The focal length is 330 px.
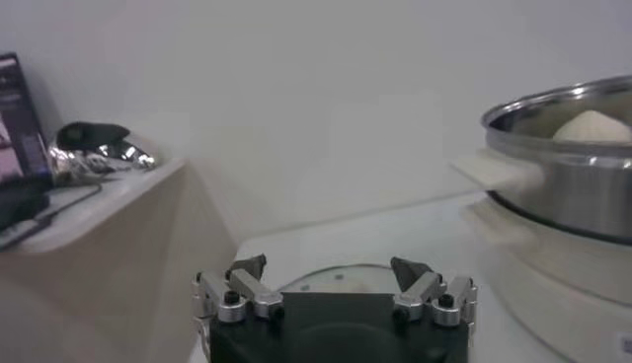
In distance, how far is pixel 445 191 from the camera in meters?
0.674

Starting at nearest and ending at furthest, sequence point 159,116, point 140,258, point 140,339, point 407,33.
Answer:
point 407,33 < point 159,116 < point 140,258 < point 140,339

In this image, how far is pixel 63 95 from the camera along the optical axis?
0.616 m

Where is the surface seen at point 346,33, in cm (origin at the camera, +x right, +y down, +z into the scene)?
(5.1, -26.6, 57.6)

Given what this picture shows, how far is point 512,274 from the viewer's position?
1.139 feet

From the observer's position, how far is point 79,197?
479 mm

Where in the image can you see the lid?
(341, 277)

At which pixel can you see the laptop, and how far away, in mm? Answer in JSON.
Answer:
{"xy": [20, 148], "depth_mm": 615}

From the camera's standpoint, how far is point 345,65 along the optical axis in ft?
1.949

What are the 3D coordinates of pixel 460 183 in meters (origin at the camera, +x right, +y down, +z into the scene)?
(0.295, 0.002, 0.668)

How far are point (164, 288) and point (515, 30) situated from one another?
894 mm

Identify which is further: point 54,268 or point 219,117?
point 54,268

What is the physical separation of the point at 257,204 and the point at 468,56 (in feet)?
1.628

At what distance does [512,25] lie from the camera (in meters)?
0.565

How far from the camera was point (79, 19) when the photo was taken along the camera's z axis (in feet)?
1.874

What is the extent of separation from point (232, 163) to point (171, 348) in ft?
1.716

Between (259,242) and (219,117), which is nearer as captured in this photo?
(219,117)

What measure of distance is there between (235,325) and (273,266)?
1.454 ft

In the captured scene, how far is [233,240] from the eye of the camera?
71.2cm

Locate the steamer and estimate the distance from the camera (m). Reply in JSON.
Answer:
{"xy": [568, 186], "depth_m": 0.248}
